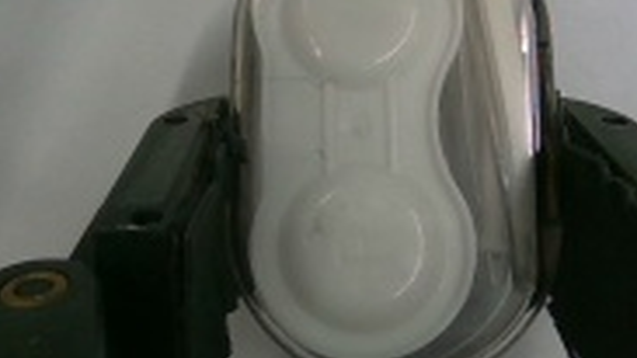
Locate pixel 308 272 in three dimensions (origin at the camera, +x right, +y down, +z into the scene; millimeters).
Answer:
(-1, 10, 78)

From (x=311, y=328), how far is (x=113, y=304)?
0.020 metres

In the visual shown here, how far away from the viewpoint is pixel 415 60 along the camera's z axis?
0.082 metres

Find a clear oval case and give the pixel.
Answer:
(388, 165)

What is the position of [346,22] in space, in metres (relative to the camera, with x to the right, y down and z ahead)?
(0.003, -0.017, 0.082)

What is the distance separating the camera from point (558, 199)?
8.8cm

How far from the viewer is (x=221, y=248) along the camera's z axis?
8.5 centimetres

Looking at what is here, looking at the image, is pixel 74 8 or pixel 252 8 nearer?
pixel 252 8

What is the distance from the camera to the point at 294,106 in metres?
0.081

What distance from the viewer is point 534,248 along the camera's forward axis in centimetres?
8.6

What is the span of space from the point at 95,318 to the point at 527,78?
0.053 meters

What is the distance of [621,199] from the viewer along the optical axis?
0.250ft

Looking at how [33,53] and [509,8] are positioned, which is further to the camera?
[33,53]

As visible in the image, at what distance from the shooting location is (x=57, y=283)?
7.0cm

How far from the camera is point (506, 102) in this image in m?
0.084

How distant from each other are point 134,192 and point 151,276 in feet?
0.034
